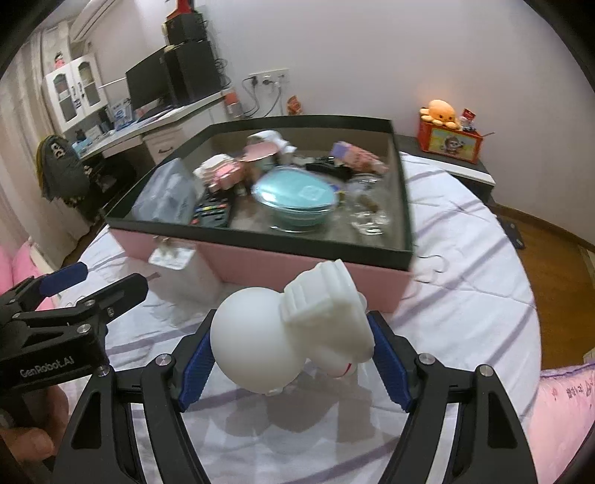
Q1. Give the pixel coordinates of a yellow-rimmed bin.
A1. No yellow-rimmed bin in view.

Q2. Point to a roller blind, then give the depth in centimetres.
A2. No roller blind in this image.

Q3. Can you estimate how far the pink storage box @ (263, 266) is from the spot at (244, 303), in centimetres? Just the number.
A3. 5.6

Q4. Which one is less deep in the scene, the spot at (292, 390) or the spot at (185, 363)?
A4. spot at (185, 363)

